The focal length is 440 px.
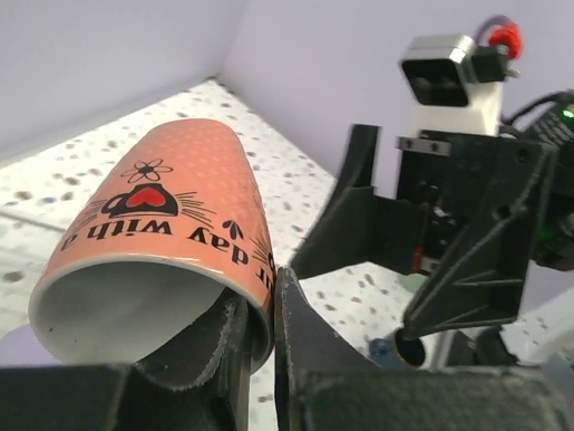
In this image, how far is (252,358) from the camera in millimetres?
130

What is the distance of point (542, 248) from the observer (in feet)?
1.142

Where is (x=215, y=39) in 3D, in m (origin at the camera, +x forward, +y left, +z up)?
(0.923, 0.154, 0.378)

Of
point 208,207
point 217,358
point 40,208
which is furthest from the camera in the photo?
point 40,208

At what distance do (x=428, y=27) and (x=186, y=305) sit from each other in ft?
2.588

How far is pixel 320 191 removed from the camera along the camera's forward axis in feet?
3.043

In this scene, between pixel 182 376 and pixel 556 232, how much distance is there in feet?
1.158

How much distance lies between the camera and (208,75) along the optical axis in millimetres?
1019

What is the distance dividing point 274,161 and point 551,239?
640mm

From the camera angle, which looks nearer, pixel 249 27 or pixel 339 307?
pixel 339 307

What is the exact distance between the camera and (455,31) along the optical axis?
771 mm

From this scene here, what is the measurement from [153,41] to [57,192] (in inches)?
12.17

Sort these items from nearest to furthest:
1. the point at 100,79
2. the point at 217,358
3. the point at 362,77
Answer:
the point at 217,358
the point at 100,79
the point at 362,77

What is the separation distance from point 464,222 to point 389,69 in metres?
0.664

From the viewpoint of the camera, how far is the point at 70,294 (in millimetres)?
136

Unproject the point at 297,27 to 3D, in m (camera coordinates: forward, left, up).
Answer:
(0.911, -0.021, 0.401)

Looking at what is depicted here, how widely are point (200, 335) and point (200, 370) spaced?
0.061 ft

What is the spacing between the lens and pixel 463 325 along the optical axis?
0.228 metres

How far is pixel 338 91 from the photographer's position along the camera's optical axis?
3.064 ft

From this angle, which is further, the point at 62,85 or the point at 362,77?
the point at 362,77

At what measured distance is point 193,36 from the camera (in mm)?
843

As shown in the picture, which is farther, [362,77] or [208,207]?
[362,77]

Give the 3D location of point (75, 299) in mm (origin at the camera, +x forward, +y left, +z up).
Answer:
(140, 68, -27)
